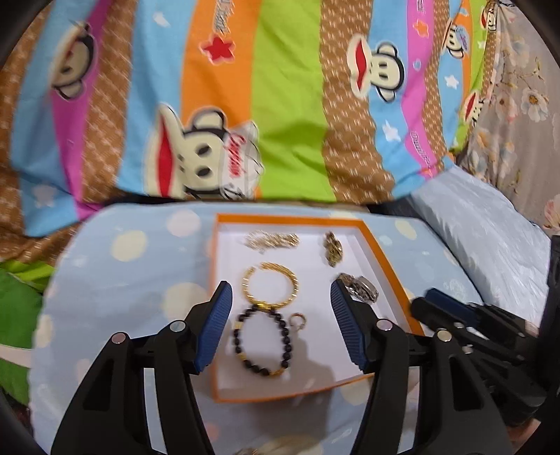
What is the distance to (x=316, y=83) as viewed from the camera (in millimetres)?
367

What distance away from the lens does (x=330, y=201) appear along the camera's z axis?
1.393 feet

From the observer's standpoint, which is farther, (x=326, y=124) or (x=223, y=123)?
(x=326, y=124)

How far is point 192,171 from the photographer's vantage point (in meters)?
0.324

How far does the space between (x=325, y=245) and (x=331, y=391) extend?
18.8cm

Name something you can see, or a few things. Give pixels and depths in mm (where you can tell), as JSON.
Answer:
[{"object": "small gold hoop earring", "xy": [298, 320]}, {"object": "pale chain", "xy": [271, 241]}, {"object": "gold watch", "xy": [332, 248], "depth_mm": 276}, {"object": "black bead bracelet", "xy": [262, 344]}, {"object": "pale blue pillow", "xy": [490, 238]}, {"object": "gold bangle", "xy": [292, 285]}]

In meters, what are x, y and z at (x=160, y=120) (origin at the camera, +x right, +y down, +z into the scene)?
(-0.198, -0.178, 0.285)

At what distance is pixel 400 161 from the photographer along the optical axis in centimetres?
44.5

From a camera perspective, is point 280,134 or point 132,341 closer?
point 132,341

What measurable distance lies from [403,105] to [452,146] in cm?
46.8

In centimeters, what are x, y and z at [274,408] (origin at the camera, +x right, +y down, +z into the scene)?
(-0.4, 15.2, 13.3)

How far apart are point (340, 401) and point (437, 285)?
0.240 meters

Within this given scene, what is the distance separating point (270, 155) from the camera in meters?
0.389

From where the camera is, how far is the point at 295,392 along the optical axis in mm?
147

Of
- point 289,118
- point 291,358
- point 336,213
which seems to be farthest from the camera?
point 289,118

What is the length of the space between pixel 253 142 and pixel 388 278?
0.313m

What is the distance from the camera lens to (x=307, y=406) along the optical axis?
137mm

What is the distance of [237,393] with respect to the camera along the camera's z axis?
13.8 cm
